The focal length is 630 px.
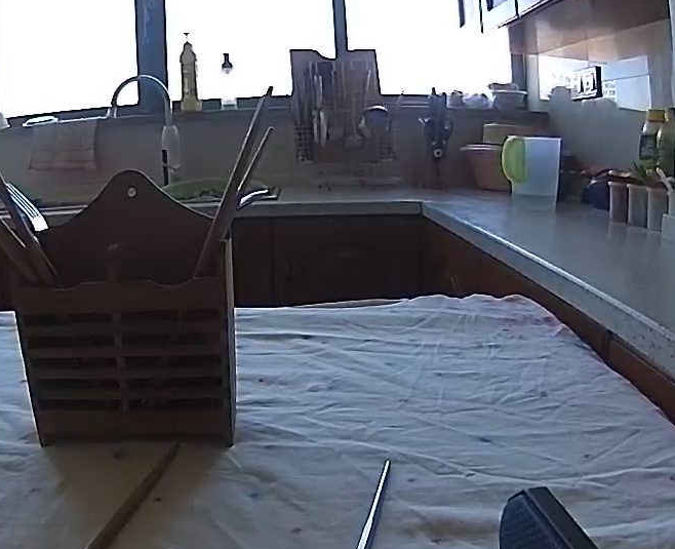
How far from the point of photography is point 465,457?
1.307 ft

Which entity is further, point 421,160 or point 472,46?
point 472,46

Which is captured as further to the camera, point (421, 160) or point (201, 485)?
point (421, 160)

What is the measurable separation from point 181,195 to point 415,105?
763 millimetres

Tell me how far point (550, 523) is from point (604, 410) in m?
0.41

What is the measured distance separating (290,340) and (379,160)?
4.244 ft

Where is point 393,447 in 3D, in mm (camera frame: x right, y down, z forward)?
(39, 115, 412)

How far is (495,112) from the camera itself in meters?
2.01

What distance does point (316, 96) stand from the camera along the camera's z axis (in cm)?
178.0

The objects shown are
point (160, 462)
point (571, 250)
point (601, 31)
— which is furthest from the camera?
point (601, 31)

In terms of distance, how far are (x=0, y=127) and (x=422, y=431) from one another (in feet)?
6.78

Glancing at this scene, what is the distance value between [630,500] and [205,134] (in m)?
1.81

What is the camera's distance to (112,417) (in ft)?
1.33

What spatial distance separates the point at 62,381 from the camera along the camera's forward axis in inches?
15.61

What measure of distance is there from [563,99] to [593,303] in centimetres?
146.6

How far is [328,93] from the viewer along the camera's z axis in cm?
178.2

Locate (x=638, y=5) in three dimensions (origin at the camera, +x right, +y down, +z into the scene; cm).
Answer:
(66.2, -56.9, 115.7)

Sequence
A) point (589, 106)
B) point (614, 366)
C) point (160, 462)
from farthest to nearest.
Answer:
point (589, 106) → point (614, 366) → point (160, 462)

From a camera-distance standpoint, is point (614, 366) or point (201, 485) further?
point (614, 366)

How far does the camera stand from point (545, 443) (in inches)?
16.22

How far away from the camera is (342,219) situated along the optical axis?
4.919ft

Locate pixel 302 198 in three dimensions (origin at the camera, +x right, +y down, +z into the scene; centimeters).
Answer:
(-8.6, -19.0, 157.6)

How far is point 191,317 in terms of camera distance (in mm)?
398
